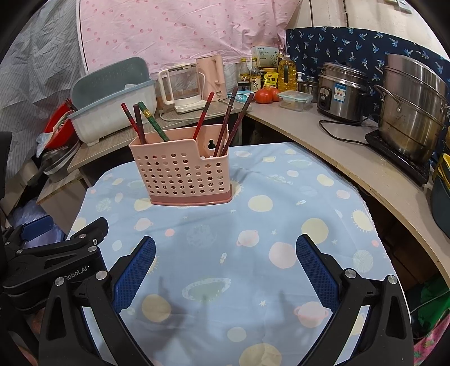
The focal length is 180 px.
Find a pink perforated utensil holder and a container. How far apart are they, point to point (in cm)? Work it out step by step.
Pink perforated utensil holder: at (175, 176), depth ≈ 31.8 cm
Container: at (291, 99), depth ≈ 67.8 cm
Offset across the image ≈ 54.5 cm
Depth offset = 67.8 - 31.8 = 36.0 cm
Total distance = sqrt(offset across the image^2 + depth offset^2) = sqrt(54.5^2 + 36.0^2) = 65.3 cm
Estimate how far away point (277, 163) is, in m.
0.46
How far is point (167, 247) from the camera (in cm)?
28.6
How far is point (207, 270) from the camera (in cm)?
25.1
